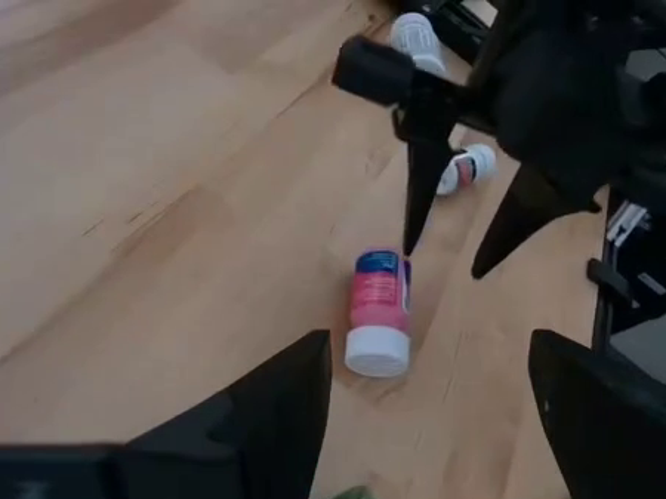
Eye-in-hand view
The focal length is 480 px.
Prompt: Imagine the robot picked up the cap near 378,342 and placed it at the white bottle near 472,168. Would it have moved the object closer to the camera or farther from the camera?
Response: Farther.

Prompt: If we want the gripper farther from the white bottle, do we nudge it right or left?
Response: Left.

Prompt: Should the cap near 378,342 go down or up in the frame in order to reach the white bottle?
Response: Up.

Prompt: Which sideways direction should the gripper take to line up with the cap near 378,342?
Response: Left.

